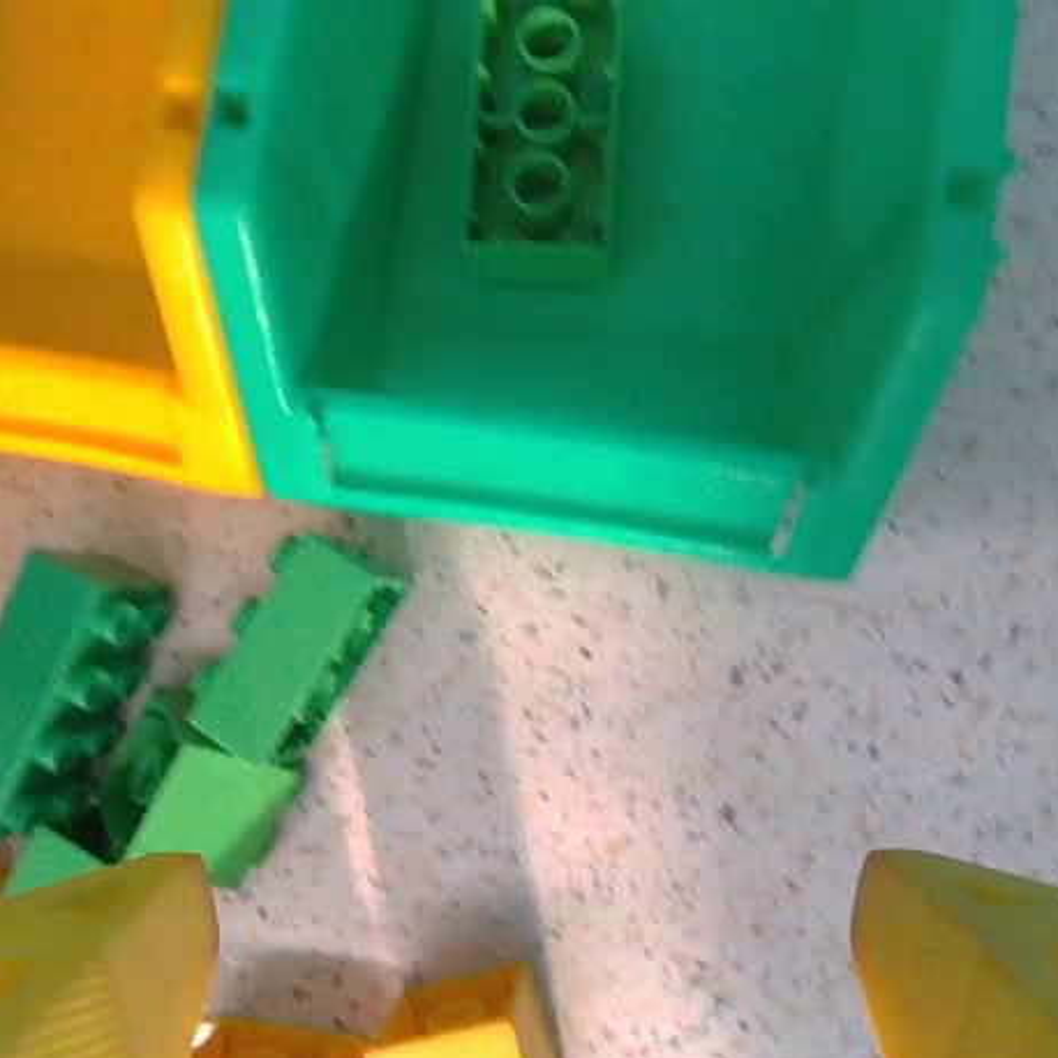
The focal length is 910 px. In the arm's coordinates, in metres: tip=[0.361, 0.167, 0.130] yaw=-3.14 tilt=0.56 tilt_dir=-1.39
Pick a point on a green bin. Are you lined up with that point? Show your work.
Green bin: pixel (862, 347)
Going straight down, the gripper lands at: (589, 759)
Offset right in the image ~ 0.050 m
Offset up in the image ~ 0.076 m
Image right, in the arm's axes = (cos(yaw), sin(yaw)) = (cos(-3.14), sin(-3.14)) = (-1.000, -0.002)
Image up, in the arm's axes = (-sin(yaw), cos(yaw)) = (0.002, -1.000)
Move = offset right * image right + offset up * image up = 0.050 * (-1.000, -0.002) + 0.076 * (0.002, -1.000) = (-0.050, -0.076) m
Goal = tip + move = (0.361, 0.167) + (-0.050, -0.076) = (0.311, 0.091) m
Length of the move = sqrt((-0.050)**2 + (-0.076)**2) = 0.091 m
Lined up (within 0.02 m)? 0.091 >= 0.02, so no
